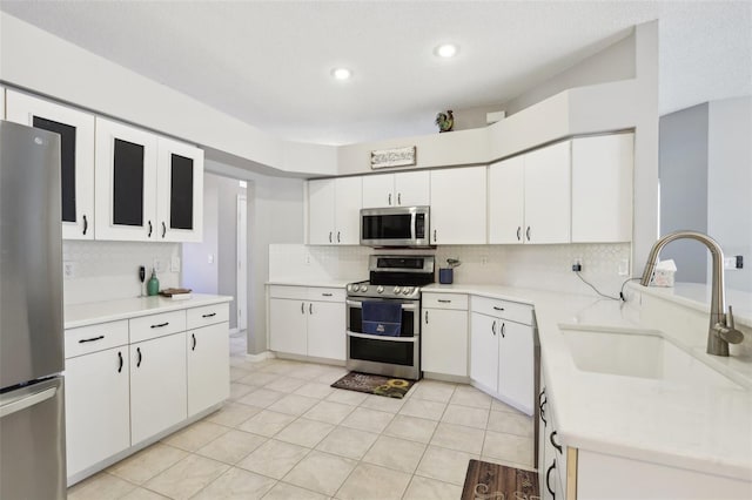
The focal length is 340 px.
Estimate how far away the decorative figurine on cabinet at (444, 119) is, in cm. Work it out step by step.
Opposite edges: (445, 110), (445, 132)
Actual span ~ 24.0 cm
Span in the image = 132 - 110 = 22 px
Distance from the camera = focal length * actual span / span in the image = 340 * 24.0 / 22 = 370.9 cm
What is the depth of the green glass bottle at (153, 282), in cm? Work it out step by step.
Opposite edges: (153, 268), (153, 296)
Actual span ~ 22.6 cm
Span in the image = 296 - 268 = 28 px
Distance from the camera = focal length * actual span / span in the image = 340 * 22.6 / 28 = 274.4 cm
